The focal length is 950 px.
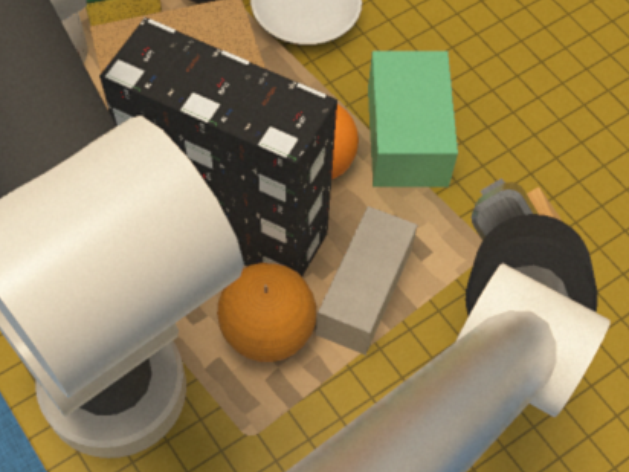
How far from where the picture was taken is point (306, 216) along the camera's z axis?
732mm

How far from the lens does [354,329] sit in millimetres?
747

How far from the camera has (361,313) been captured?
74.8 centimetres

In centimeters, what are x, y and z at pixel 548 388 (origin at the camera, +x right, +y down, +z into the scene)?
(10.7, 7.0, 42.9)

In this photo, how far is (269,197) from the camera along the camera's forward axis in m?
0.701

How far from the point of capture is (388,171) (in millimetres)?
841

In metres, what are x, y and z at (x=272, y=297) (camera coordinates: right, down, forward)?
(-0.032, 0.047, 0.725)

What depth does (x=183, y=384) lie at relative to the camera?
743mm

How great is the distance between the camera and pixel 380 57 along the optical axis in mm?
867

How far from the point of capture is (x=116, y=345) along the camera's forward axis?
39.5 centimetres

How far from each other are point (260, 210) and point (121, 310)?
13.52 inches

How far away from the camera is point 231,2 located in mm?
901

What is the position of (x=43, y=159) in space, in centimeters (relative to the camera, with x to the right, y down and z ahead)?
(-11.7, -3.3, 41.5)

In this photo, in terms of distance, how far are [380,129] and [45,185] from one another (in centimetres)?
47.1
